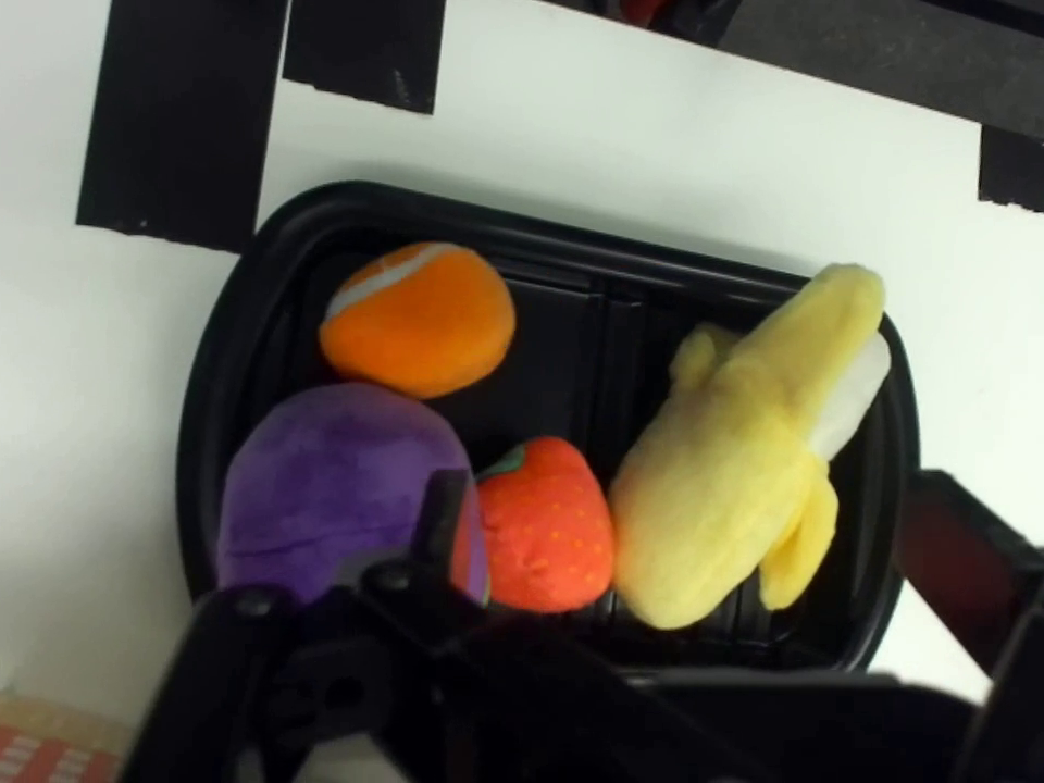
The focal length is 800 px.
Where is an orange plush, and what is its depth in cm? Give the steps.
Position in the image: (419, 325)
Endpoints: (339, 289), (509, 345)
Size in the image = √((509 − 339)² + (345 − 289)²) = 179 px
Real size ≈ 5.1 cm
Depth = focal length × real size ÷ size in the image = 800 × 5.1 ÷ 179 = 22.8 cm
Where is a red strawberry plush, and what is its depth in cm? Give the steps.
Position in the image: (546, 533)
Endpoints: (536, 438), (558, 613)
Size in the image = √((558 − 536)² + (613 − 438)²) = 176 px
Real size ≈ 5.3 cm
Depth = focal length × real size ÷ size in the image = 800 × 5.3 ÷ 176 = 24.1 cm
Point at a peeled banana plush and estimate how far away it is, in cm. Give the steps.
Position in the image: (709, 488)
Endpoints: (651, 627), (830, 265)
Size in the image = √((830 − 651)² + (627 − 265)²) = 404 px
Real size ≈ 12.5 cm
Depth = focal length × real size ÷ size in the image = 800 × 12.5 ÷ 404 = 24.8 cm
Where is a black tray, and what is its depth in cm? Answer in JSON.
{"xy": [587, 256], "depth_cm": 26.3}
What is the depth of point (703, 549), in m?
0.240
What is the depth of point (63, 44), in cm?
23.7
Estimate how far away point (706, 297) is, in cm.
27.8
